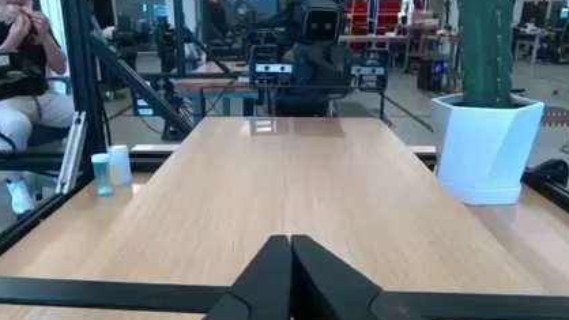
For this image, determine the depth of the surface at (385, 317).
The camera is 6.6 cm from the surface at (385, 317).
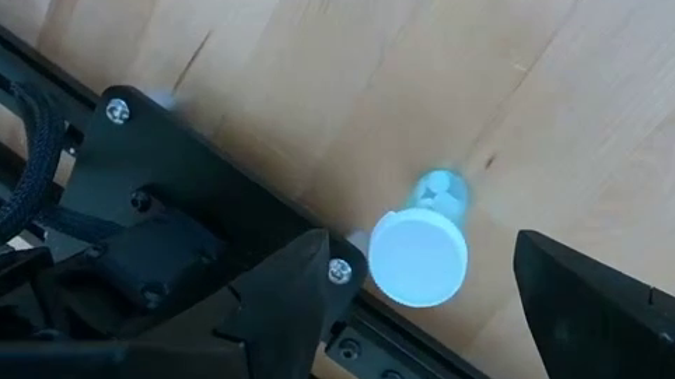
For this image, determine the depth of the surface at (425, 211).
The camera is 12.2 cm from the surface at (425, 211).
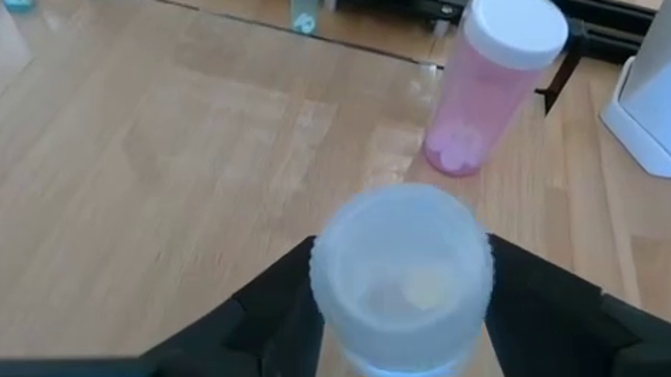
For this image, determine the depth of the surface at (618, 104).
The camera is 37.0 cm from the surface at (618, 104).
